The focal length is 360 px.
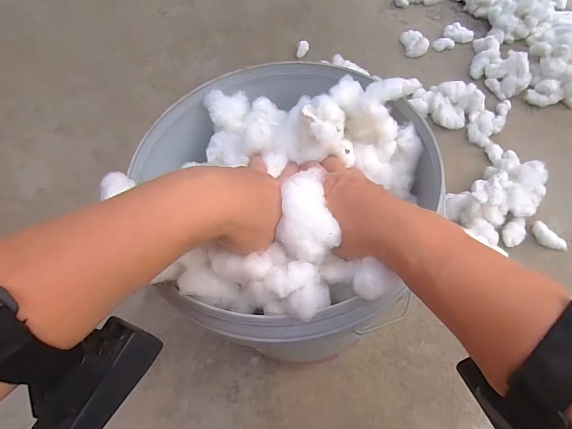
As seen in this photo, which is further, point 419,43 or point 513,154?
point 419,43

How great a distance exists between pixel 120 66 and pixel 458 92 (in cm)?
96.3

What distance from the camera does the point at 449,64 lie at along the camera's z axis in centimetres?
98.7

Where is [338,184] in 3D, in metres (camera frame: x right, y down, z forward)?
(0.046, -0.026, 0.303)

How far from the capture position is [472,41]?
999mm

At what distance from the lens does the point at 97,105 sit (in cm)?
101.7

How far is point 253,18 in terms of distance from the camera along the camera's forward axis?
1193 mm

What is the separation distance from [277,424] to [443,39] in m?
1.058

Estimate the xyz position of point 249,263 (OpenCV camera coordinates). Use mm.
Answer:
(-26, 36, 265)

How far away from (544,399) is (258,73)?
1.326 ft

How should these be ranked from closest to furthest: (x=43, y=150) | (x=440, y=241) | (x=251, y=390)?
(x=440, y=241) < (x=251, y=390) < (x=43, y=150)

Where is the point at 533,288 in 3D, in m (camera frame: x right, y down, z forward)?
(0.129, 0.038, 0.177)

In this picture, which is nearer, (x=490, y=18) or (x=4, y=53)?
(x=490, y=18)

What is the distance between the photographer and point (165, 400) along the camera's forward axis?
588 mm

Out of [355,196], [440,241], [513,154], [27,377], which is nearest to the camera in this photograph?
[27,377]

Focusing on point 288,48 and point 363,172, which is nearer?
point 363,172

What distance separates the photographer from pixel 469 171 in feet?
2.577

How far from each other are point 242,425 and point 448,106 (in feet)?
2.623

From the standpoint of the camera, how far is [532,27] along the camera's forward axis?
0.980 m

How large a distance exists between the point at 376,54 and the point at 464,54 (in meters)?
0.249

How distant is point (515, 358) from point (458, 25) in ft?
3.765

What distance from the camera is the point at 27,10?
1.417 m

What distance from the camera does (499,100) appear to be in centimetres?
88.0
